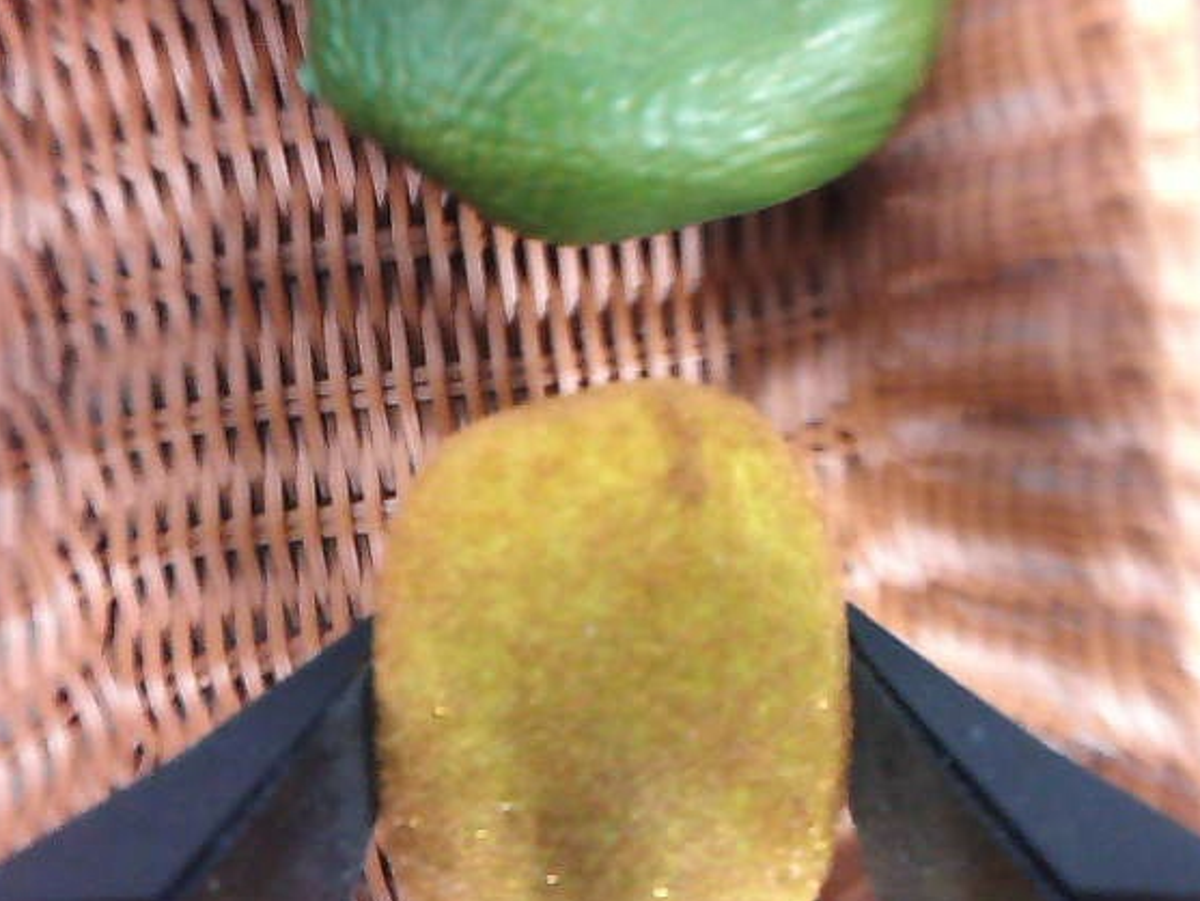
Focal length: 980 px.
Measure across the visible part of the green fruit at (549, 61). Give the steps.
True span ≈ 8.5 cm
Endpoints: (304, 61), (929, 61)
Span in pixels = 929 - 304 = 625 px
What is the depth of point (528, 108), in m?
0.123
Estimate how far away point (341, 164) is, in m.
0.166
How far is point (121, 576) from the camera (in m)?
0.168
